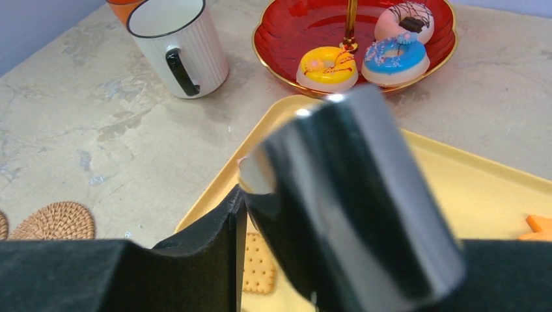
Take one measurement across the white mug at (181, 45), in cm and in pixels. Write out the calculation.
Real size ≈ 8.1 cm
Opposite edges: (147, 58), (216, 32)
Size in the image = sqrt((216 - 147)^2 + (58 - 32)^2) = 74 px
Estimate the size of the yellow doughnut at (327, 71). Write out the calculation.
Real size ≈ 6.4 cm
Opposite edges: (297, 69), (357, 69)
Size in the image = 357 - 297 = 60 px
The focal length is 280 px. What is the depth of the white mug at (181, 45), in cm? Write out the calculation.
Distance from the camera = focal length * real size / size in the image = 280 * 8.1 / 74 = 30.6 cm
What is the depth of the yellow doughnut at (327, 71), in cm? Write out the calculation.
Distance from the camera = focal length * real size / size in the image = 280 * 6.4 / 60 = 29.9 cm
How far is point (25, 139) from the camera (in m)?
0.37
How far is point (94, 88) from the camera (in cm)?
40.5
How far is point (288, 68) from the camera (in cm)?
34.7
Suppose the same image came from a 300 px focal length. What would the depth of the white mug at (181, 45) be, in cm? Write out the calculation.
Distance from the camera = focal length * real size / size in the image = 300 * 8.1 / 74 = 32.8 cm
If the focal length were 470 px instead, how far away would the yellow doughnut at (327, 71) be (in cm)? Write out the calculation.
Distance from the camera = focal length * real size / size in the image = 470 * 6.4 / 60 = 50.1 cm
